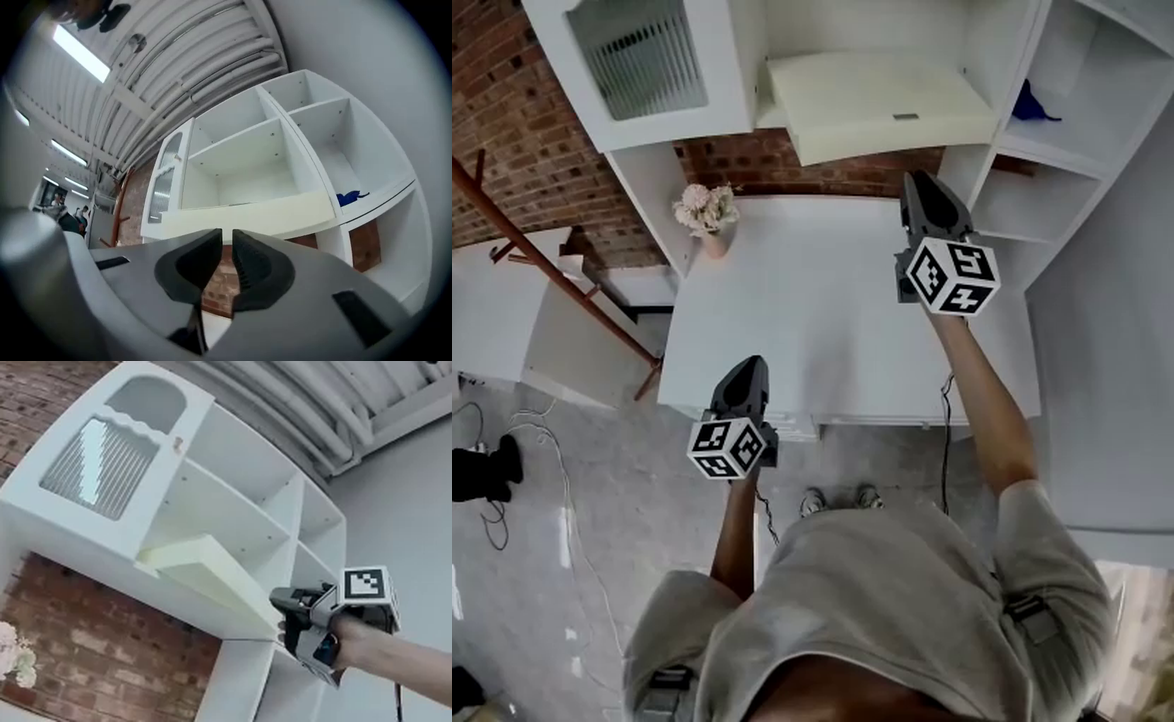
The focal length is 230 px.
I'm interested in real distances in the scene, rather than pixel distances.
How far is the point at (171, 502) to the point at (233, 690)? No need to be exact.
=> 61 centimetres.
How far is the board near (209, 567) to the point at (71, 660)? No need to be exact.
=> 53 centimetres.
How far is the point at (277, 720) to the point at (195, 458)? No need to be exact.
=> 104 centimetres.
